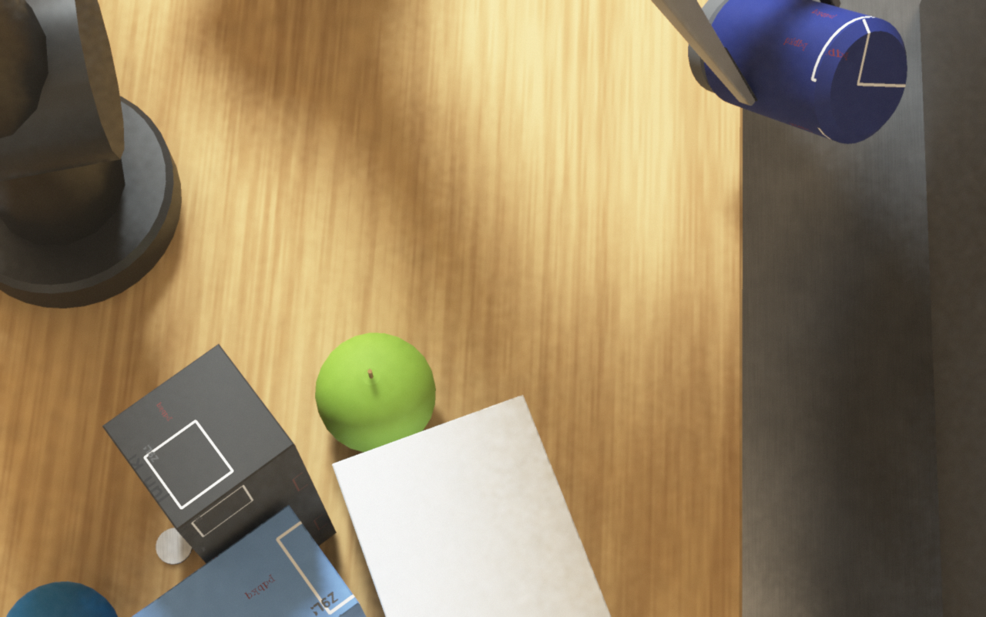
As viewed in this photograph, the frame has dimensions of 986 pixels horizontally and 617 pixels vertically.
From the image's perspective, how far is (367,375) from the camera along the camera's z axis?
3.161 feet

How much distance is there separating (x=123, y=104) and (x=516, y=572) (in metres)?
0.385

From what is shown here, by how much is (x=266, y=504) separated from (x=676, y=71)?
0.417m

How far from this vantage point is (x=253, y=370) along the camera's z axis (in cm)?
103.3

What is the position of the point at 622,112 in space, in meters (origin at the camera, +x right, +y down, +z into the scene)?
(0.083, -0.125, 1.088)

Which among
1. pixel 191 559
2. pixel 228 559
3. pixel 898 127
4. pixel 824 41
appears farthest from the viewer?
pixel 898 127

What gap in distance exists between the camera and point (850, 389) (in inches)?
73.93

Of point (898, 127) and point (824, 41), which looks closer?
point (824, 41)

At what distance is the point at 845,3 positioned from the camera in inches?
80.25

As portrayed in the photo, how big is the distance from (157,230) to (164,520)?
174 mm

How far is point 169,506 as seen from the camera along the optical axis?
800 millimetres

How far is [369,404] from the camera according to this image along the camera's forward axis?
96.1 cm

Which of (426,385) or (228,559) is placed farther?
(426,385)

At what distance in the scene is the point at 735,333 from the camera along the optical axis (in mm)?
1037

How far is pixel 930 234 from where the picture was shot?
1924 mm

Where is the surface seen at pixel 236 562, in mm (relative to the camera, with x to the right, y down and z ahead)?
(-128, 127, 853)

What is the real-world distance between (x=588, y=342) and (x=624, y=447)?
0.226 feet

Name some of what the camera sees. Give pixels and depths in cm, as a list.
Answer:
- box (216,456): 80.8 cm
- coin (172,547): 99.6 cm
